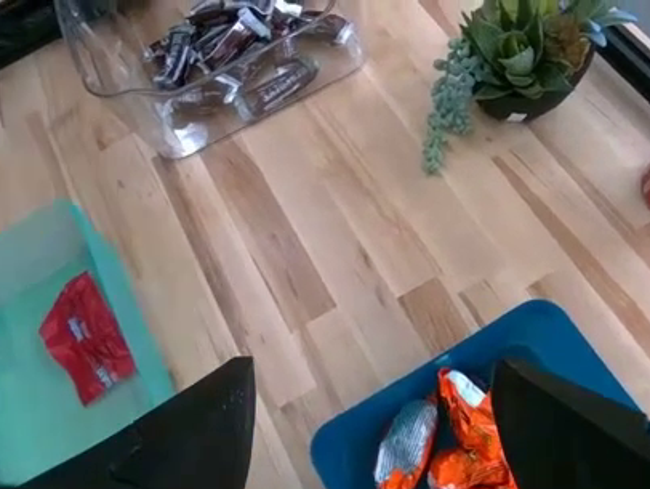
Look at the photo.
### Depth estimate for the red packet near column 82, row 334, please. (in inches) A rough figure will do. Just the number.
17

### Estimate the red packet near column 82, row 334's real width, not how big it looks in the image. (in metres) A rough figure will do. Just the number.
0.06

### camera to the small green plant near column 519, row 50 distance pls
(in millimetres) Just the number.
363

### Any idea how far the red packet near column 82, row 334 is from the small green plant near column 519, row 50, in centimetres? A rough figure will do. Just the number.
41

